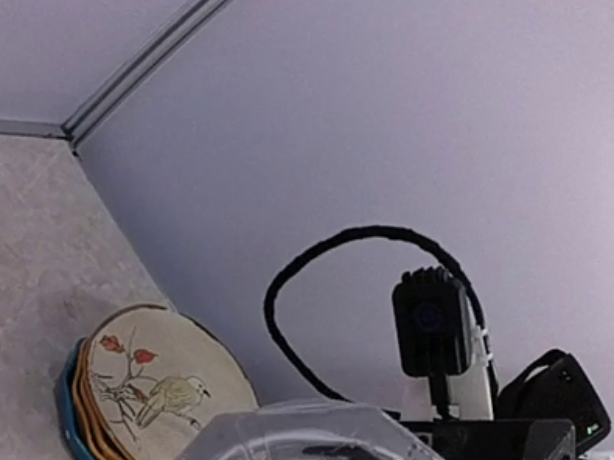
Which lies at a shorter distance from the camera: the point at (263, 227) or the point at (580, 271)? the point at (580, 271)
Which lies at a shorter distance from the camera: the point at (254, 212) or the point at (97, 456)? the point at (97, 456)
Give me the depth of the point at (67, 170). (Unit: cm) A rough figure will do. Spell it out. sixty-six centimetres
